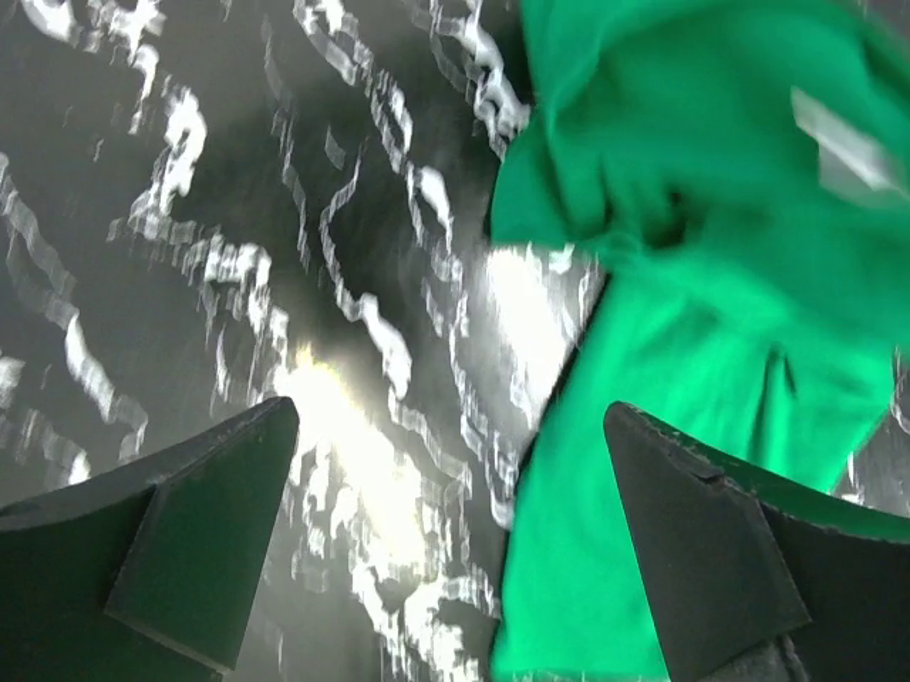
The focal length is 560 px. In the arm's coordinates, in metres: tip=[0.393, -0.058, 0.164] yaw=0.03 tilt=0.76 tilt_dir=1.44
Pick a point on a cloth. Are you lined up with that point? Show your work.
Cloth: pixel (754, 318)
Spot straight below the gripper: (409, 348)
Error right in the picture ≈ 0.189 m
Error up in the picture ≈ 0.017 m
Picture right, in the arm's axes = (cos(yaw), sin(yaw)) = (cos(0.03), sin(0.03)) = (1.000, 0.030)
Picture up, in the arm's axes = (-sin(yaw), cos(yaw)) = (-0.030, 1.000)
Move = error right × picture right + error up × picture up = 0.189 × (1.000, 0.030) + 0.017 × (-0.030, 1.000) = (0.188, 0.023) m
New position = tip + move = (0.393, -0.058) + (0.188, 0.023) = (0.581, -0.035) m
Length of the move = √(0.188² + 0.023²) = 0.189 m
Lined up (within 0.02 m)? 0.189 ≥ 0.02, so no
